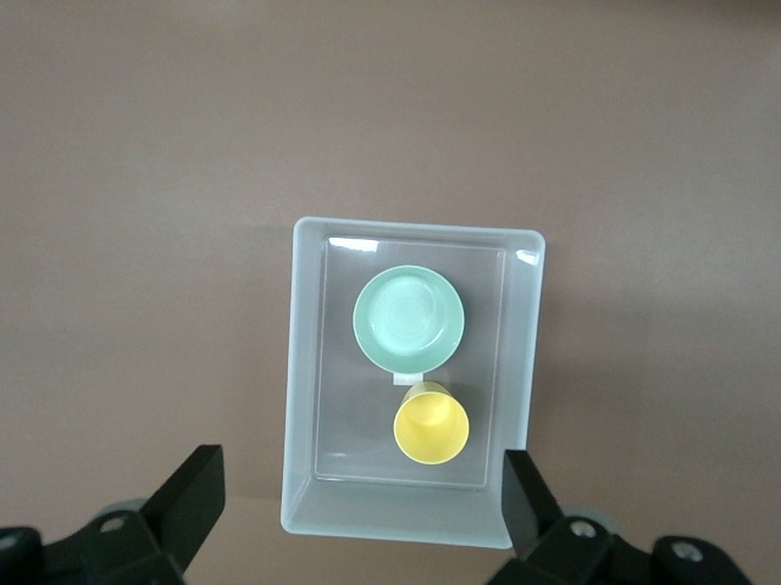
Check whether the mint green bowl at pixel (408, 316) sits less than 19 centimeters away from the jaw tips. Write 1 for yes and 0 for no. 0
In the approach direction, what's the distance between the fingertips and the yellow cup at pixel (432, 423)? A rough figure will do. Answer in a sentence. Moving straight along its axis, the tool tip reaches the level of the yellow cup at pixel (432, 423) after 36 centimeters.
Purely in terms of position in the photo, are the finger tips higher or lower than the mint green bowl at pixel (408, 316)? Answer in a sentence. In the photo, the finger tips appear lower than the mint green bowl at pixel (408, 316).
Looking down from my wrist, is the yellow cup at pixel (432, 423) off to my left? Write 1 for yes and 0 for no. 0
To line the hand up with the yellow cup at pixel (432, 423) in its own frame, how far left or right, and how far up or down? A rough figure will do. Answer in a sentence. The in-plane displacement from the gripper axis to the yellow cup at pixel (432, 423) amounts to 5 centimeters right and 11 centimeters down.
